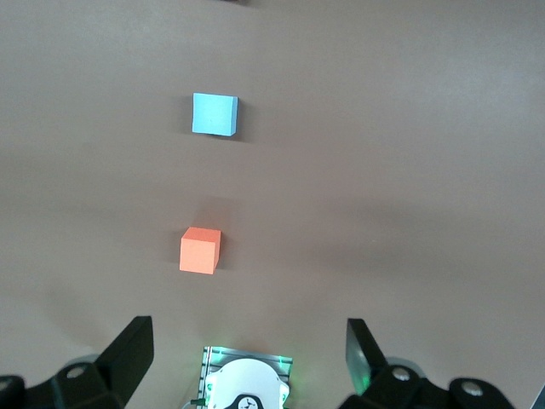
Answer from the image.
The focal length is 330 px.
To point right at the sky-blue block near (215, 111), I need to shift 7.7 centimetres left and 16.4 centimetres up.
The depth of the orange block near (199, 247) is 57.5 centimetres.
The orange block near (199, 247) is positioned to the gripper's left.
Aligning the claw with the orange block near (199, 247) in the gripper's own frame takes 11.6 centimetres left and 6.0 centimetres down.
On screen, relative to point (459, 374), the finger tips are higher.
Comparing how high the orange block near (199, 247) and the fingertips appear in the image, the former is higher.
